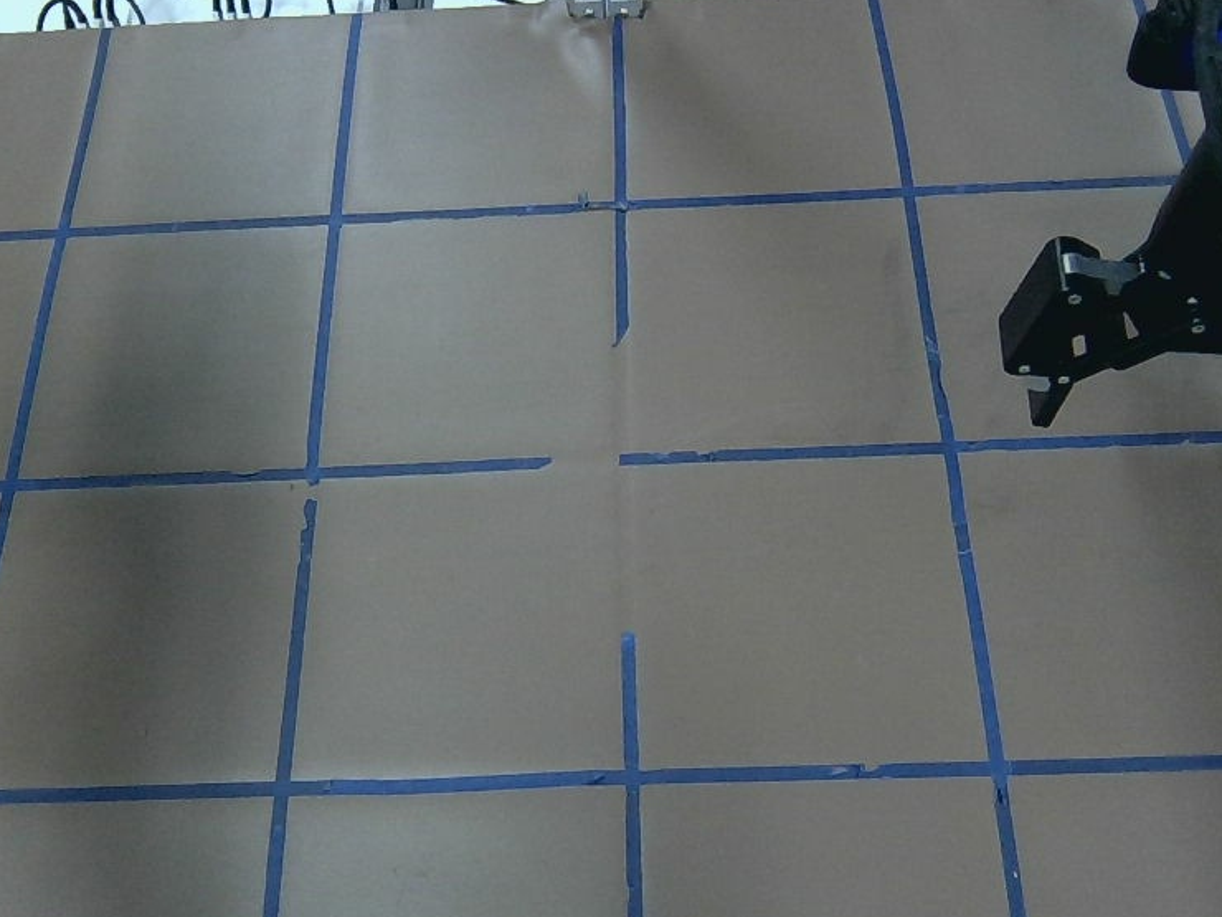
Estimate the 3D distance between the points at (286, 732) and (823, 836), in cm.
37.5
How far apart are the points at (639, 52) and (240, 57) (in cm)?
37.6
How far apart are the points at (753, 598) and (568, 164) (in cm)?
41.9
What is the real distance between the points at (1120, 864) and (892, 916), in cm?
15.2
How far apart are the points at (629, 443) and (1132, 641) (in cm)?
38.5
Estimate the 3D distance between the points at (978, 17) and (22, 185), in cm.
87.5
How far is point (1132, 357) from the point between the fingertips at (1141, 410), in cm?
7.3
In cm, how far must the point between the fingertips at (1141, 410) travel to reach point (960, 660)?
31.8
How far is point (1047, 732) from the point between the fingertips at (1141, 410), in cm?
32.8
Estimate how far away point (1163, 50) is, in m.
0.43
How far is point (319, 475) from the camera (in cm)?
89.7
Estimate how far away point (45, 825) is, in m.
0.80
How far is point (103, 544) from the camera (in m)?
0.88
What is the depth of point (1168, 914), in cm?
73.7
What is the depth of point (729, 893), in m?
0.75
